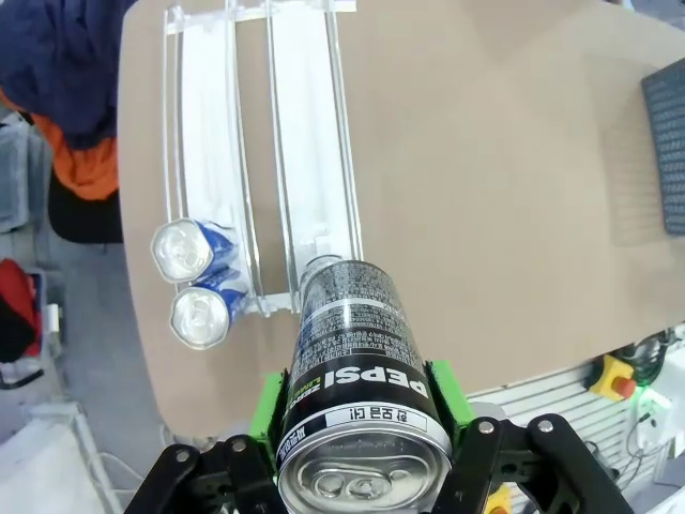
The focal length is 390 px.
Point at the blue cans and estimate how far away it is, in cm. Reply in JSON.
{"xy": [184, 250], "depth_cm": 28.9}
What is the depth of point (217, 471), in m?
0.094
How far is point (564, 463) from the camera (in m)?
0.082
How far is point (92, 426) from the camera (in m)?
1.299
